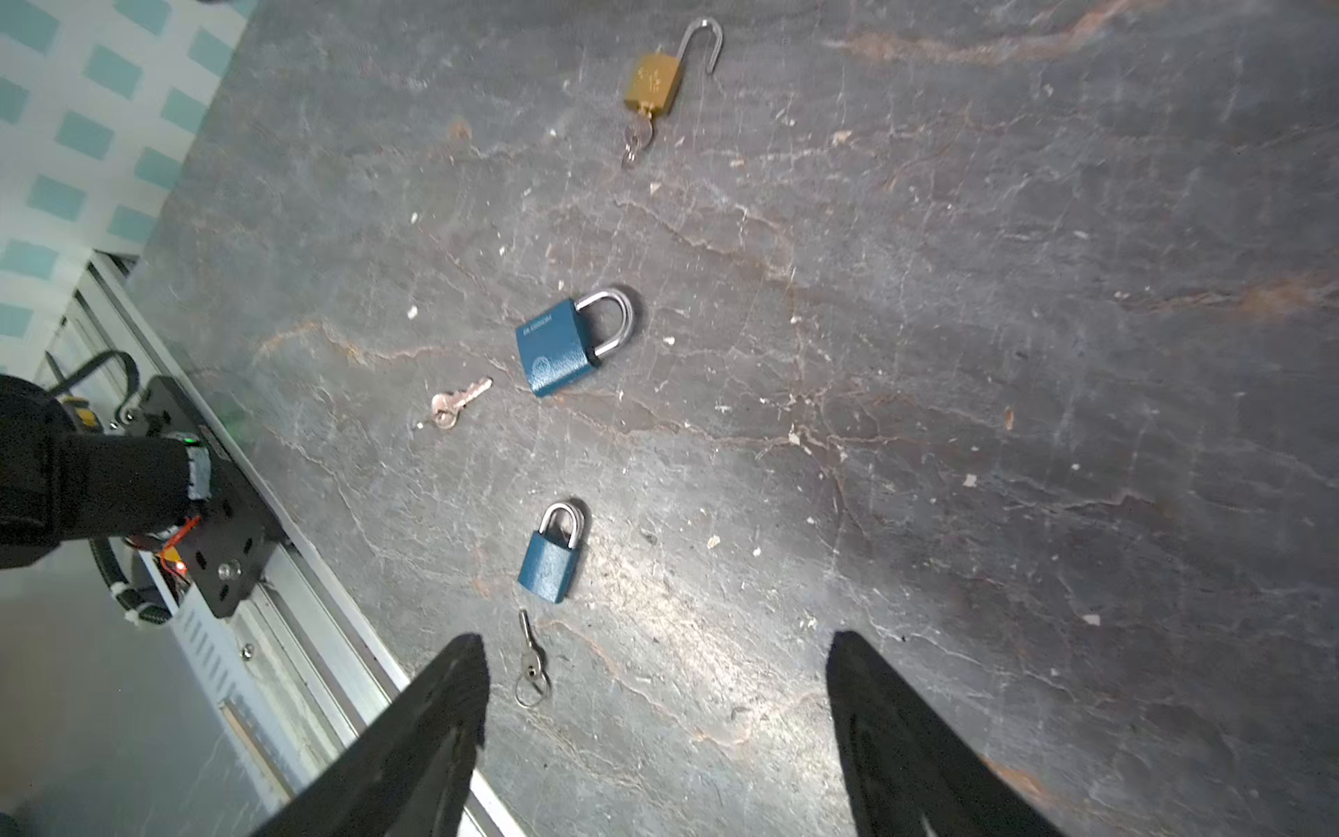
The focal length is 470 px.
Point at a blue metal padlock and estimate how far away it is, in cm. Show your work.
Location: (560, 356)
Edges: (560, 303), (593, 370)
Span in pixels = √((593 − 560)² + (370 − 303)²) = 75 px
Physical span ≈ 3.7 cm
Depth = focal length × physical span ÷ span in pixels = 470 × 3.7 ÷ 75 = 23.2 cm
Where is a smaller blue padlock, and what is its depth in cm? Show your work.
Location: (551, 559)
Edges: (529, 542), (577, 558)
Span in pixels = √((577 − 529)² + (558 − 542)²) = 51 px
Physical span ≈ 2.5 cm
Depth = focal length × physical span ÷ span in pixels = 470 × 2.5 ÷ 51 = 23.0 cm
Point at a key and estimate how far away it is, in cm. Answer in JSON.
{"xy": [448, 402], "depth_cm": 26.9}
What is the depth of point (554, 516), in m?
0.237
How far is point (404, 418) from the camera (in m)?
0.282
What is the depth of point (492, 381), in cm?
26.1
